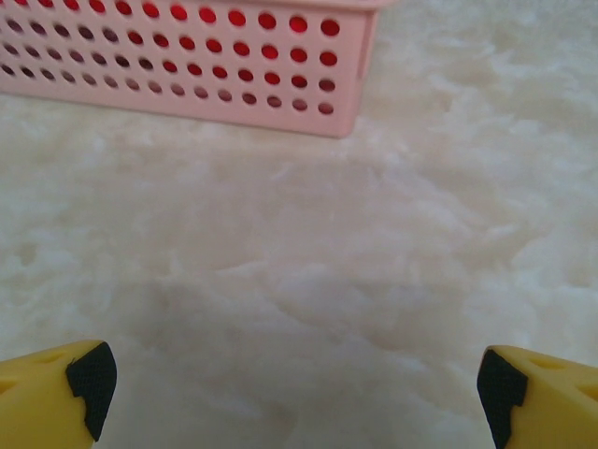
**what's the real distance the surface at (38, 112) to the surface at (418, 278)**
10.3 inches

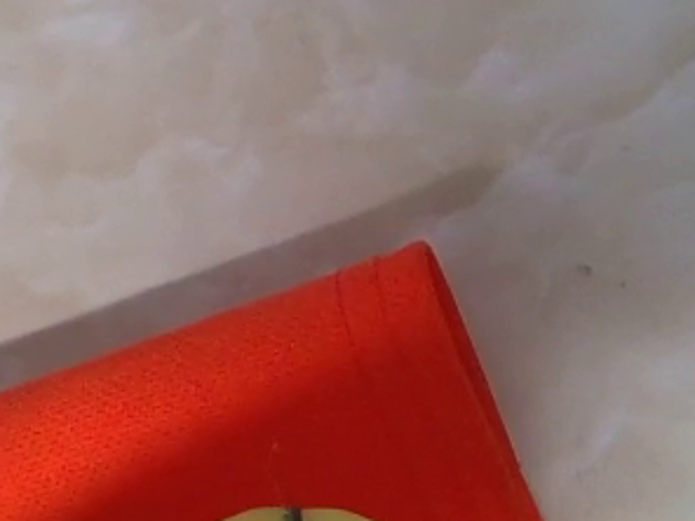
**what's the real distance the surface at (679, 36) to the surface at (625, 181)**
1.1 inches

